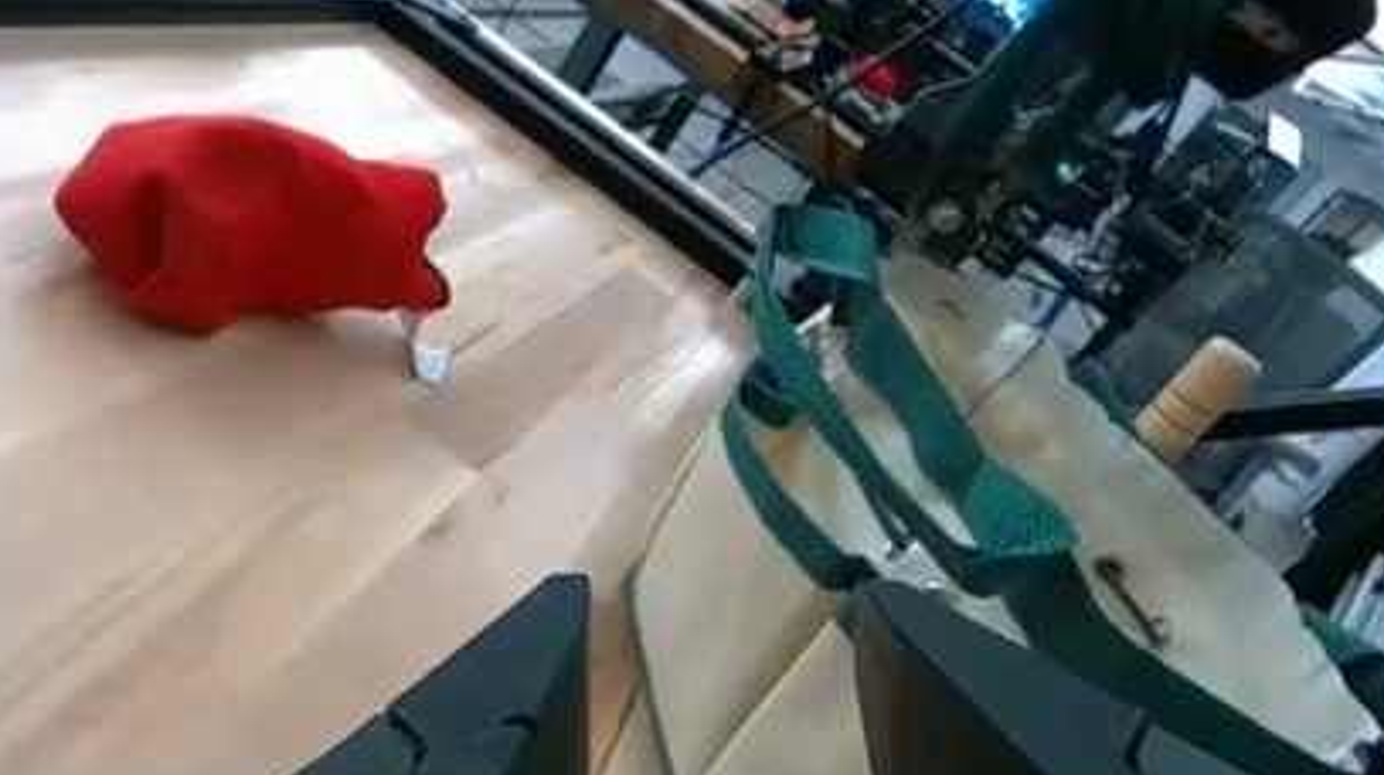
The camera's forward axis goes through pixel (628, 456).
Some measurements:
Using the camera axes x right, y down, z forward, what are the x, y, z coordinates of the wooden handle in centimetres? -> (18.7, -2.5, 34.5)
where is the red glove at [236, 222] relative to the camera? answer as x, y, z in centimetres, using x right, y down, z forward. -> (-12.4, -7.4, 35.1)
